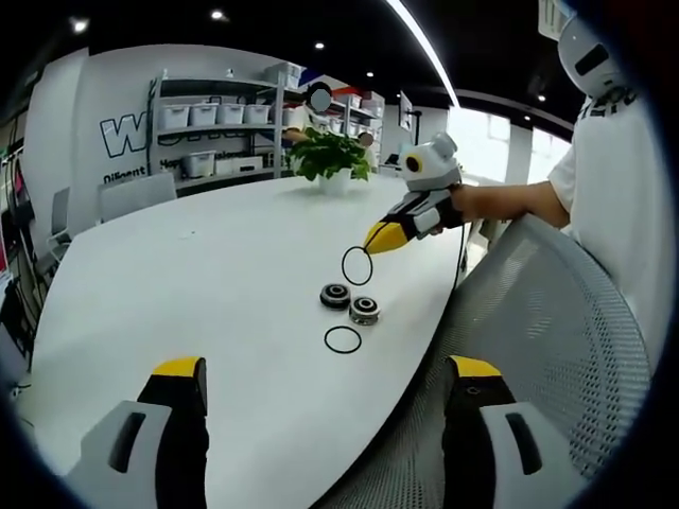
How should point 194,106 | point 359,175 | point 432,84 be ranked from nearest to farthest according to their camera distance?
point 359,175 → point 194,106 → point 432,84

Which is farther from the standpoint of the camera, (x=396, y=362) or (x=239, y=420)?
(x=396, y=362)

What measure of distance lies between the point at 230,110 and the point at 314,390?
2525mm

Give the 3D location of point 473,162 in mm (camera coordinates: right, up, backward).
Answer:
(3413, 2311, -4332)

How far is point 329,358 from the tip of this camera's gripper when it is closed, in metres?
0.126

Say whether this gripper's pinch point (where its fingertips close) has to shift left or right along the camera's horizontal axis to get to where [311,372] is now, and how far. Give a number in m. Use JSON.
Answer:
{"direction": "left", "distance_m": 0.027}

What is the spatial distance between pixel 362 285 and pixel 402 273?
0.311 feet

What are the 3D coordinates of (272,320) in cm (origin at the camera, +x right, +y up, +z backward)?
(-8.0, -8.2, -27.7)

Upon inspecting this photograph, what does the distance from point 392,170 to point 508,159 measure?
4.250 m

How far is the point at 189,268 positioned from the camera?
0.371 meters

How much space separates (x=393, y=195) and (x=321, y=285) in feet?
2.845

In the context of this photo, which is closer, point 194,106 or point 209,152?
point 194,106

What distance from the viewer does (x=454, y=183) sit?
0.260m

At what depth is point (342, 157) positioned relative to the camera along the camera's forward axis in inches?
34.17

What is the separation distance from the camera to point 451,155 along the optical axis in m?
0.243

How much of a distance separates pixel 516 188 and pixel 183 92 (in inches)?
115.66

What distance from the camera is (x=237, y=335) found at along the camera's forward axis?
246 mm

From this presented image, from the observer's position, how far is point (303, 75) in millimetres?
2882

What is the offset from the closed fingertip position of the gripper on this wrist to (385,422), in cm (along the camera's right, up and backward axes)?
(4.5, -9.6, -4.9)

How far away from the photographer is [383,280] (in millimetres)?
380

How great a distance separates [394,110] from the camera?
4.842 m

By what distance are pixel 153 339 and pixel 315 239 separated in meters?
0.400

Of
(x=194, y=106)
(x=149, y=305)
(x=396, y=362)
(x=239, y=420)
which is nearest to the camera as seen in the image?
(x=239, y=420)

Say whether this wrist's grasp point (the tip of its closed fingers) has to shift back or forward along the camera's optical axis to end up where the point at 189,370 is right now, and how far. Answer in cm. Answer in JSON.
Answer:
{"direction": "back", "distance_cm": 3.7}

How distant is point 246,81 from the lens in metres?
1.759

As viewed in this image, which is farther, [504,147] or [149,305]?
[504,147]

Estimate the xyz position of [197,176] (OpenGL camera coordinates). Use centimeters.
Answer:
(-145.7, 87.2, -198.3)
